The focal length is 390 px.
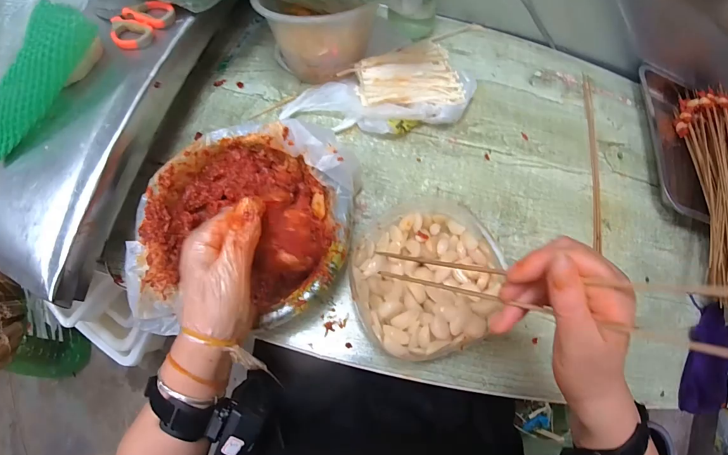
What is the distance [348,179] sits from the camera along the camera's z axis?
0.384 metres

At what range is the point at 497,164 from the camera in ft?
1.554

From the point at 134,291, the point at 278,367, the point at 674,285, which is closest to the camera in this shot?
the point at 134,291

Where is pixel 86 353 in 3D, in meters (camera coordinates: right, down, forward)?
(-0.759, 0.352, 0.832)

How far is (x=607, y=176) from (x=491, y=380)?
0.329m

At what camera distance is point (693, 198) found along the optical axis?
0.503 m

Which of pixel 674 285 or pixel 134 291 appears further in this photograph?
pixel 674 285

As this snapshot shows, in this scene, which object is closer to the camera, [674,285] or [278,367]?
[674,285]

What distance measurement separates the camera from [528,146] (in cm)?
48.7

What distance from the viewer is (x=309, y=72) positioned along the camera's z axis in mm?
485

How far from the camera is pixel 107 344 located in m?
0.661

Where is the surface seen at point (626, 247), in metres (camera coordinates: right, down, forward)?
(0.354, 0.030, 0.441)

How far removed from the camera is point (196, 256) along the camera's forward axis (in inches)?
10.96

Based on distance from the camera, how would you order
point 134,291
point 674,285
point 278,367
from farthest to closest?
point 278,367 > point 674,285 > point 134,291

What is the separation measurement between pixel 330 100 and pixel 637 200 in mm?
459

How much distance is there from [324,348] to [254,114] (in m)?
0.312

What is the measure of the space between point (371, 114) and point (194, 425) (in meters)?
0.388

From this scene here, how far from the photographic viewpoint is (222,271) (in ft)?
0.902

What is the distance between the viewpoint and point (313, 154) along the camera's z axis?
0.367 meters

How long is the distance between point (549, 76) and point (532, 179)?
205mm

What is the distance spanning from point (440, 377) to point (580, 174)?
32.8cm

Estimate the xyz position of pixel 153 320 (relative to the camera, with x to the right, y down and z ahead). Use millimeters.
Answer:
(-213, 96, 347)
